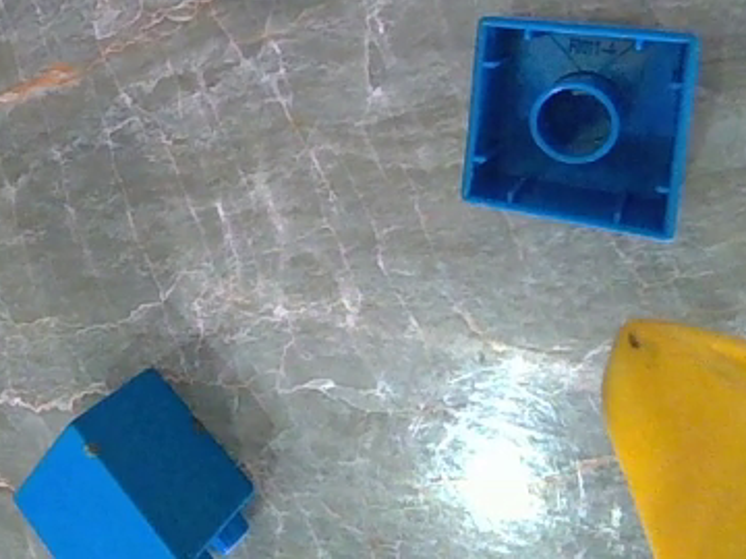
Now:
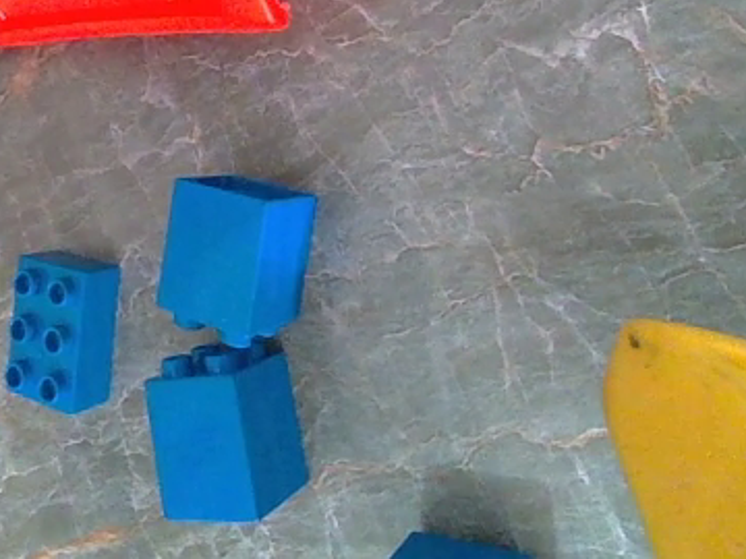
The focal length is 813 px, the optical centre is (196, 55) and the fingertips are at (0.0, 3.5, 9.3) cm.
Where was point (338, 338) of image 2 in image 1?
out of view
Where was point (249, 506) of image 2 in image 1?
out of view
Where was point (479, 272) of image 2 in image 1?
out of view
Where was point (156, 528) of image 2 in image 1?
[123, 59]
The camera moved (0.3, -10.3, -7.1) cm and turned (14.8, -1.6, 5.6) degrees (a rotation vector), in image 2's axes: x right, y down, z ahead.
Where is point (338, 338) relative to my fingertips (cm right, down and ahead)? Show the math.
In image 1: out of view, so can't triangulate
Estimated depth ≈ 23.9 cm
Right of the camera = (x − centre x) × depth / focal length = (338 − 196) × 23.9 / 813 = 4.2 cm
Down from the camera = (y − centre y) × depth / focal length = (338 − 55) × 23.9 / 813 = 8.3 cm
Offset = (right, down, depth) − fingertips = (4.2, 8.3, 23.9) − (0.0, 3.5, 9.3) = (4.2, 4.8, 14.6) cm
Would closing now pinch that exact spot? no
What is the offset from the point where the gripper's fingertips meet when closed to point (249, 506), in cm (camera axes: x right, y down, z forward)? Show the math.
In image 1: out of view, so can't triangulate
Estimated depth ≈ 21.5 cm
Right of the camera ≈ 1.4 cm
Down from the camera ≈ 12.1 cm
Offset = (right, down, depth) − fingertips = (1.4, 12.1, 21.5) − (0.0, 3.5, 9.3) = (1.4, 8.6, 12.2) cm
Would closing now pinch that exact spot? no
